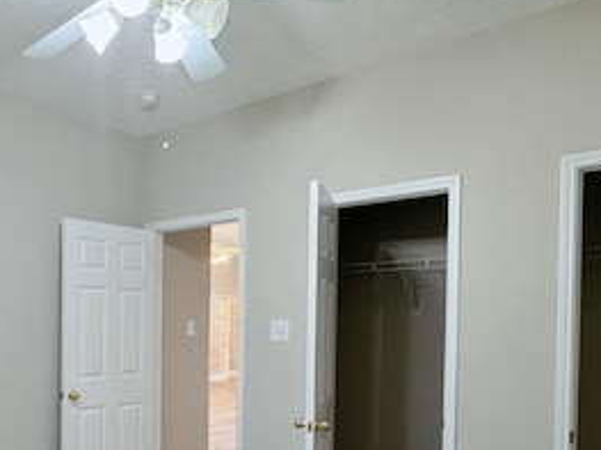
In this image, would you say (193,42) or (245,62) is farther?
(245,62)

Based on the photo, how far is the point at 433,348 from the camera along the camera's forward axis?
12.8 feet

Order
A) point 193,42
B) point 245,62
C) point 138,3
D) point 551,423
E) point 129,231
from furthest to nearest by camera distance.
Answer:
point 129,231 > point 245,62 > point 551,423 > point 193,42 > point 138,3

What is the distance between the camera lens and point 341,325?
4.21 meters

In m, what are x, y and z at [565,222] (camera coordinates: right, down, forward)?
(1.04, 0.04, 2.90)

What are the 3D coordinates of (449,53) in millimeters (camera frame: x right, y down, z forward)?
(626, -759, 3278)

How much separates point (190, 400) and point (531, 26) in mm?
3116

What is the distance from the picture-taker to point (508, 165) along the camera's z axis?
3.07 metres

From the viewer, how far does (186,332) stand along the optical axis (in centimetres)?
449

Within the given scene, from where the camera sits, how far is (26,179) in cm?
343

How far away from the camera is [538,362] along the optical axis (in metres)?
2.86

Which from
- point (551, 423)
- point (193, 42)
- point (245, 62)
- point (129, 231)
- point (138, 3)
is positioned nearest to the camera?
point (138, 3)

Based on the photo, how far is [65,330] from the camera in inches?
135

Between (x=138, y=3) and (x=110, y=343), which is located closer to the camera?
(x=138, y=3)

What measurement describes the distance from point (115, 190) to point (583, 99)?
2.63 meters

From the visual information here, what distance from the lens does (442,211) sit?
4035mm

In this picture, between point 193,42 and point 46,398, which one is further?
point 46,398

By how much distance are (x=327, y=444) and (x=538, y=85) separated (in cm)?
185

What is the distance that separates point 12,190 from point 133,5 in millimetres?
1963

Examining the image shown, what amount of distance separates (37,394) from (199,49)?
229 centimetres

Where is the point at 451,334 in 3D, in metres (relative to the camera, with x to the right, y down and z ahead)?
(0.67, 0.55, 3.06)

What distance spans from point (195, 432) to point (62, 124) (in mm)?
2510

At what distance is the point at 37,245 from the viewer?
3438 millimetres
